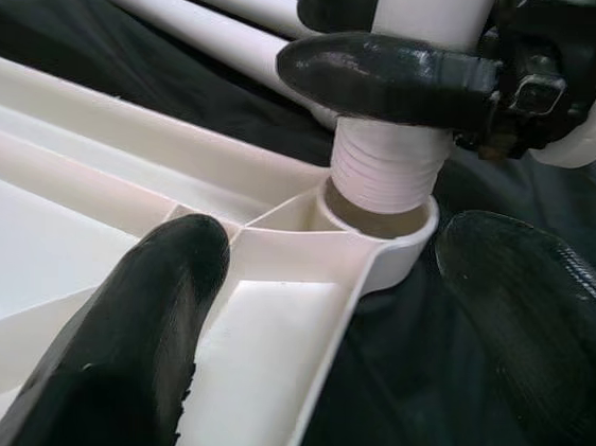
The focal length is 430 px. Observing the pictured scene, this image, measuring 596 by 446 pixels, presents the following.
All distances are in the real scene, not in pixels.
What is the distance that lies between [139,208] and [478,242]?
161 mm

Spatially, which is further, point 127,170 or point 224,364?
point 127,170

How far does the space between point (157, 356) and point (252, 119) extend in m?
0.268

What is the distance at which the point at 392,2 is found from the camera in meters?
0.141

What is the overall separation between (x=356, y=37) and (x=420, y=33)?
0.083ft

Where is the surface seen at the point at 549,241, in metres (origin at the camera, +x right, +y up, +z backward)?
(0.043, -0.003, -0.072)

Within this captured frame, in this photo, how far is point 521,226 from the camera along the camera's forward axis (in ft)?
0.259

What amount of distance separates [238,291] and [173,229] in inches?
4.21

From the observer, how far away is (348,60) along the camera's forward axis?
0.414 ft

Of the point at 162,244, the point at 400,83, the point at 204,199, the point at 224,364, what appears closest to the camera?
the point at 162,244

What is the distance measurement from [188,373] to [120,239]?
0.144 meters

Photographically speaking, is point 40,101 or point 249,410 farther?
point 40,101

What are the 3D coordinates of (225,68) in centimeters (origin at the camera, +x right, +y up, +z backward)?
(-5.7, 12.2, -33.3)

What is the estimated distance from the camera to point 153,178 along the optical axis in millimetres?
237

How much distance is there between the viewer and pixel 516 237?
7.5cm

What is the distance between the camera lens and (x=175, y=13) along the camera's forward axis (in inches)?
13.04

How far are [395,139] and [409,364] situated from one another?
0.102 meters

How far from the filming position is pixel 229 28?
312mm

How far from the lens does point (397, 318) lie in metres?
0.212

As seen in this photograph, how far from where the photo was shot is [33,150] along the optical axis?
0.690 feet

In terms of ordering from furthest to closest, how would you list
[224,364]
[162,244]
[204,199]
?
1. [204,199]
2. [224,364]
3. [162,244]

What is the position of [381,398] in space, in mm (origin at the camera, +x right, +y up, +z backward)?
(35, -73, -179)

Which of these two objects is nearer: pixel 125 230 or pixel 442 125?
pixel 442 125
